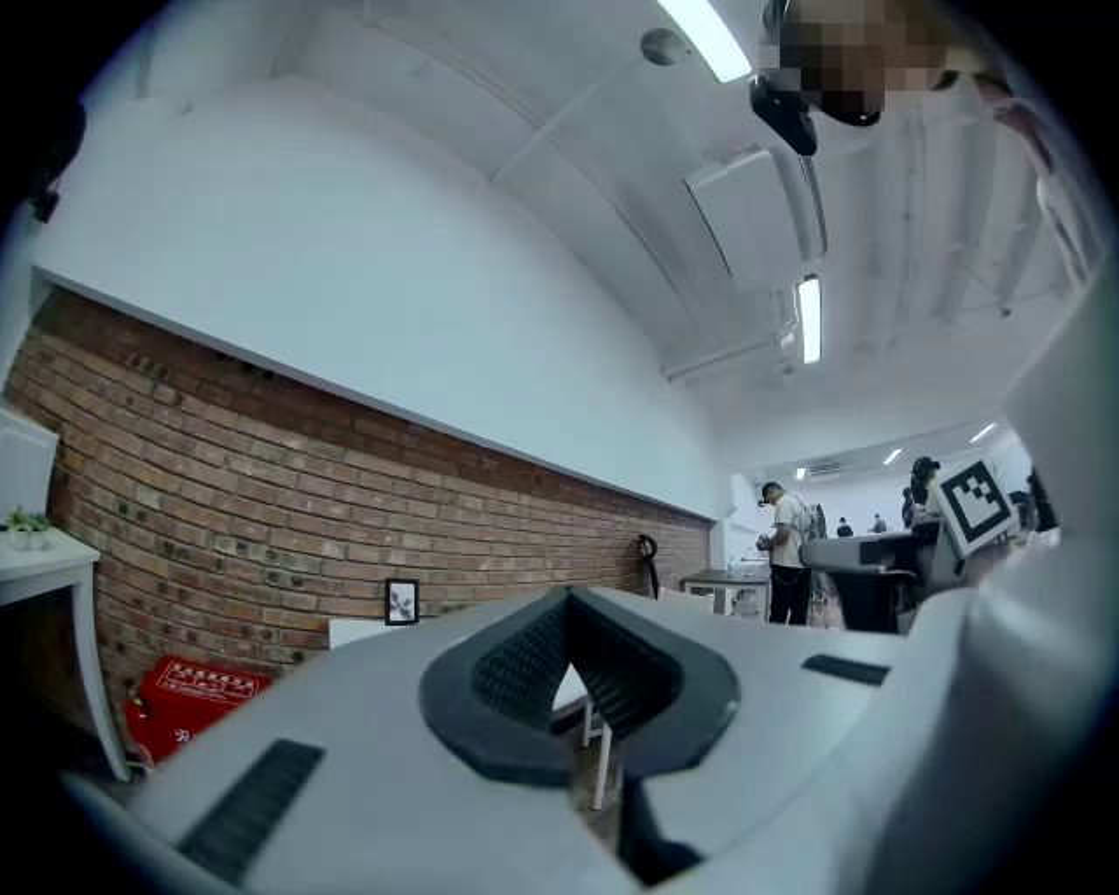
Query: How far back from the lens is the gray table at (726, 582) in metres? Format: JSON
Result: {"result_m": 2.075}
